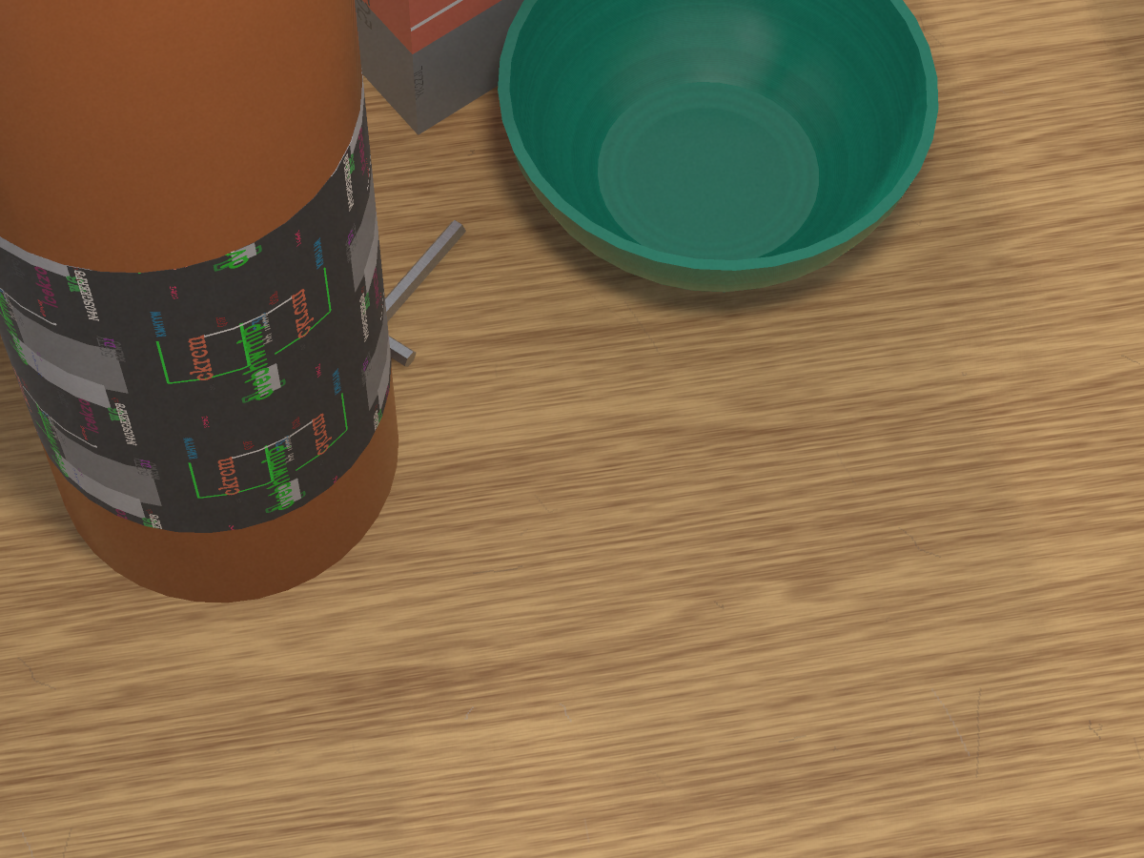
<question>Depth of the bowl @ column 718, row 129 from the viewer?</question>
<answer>around 67.7 cm</answer>
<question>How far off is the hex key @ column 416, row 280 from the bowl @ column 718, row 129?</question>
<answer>around 9.6 cm</answer>
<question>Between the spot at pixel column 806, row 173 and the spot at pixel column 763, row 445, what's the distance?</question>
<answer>around 8.4 cm</answer>
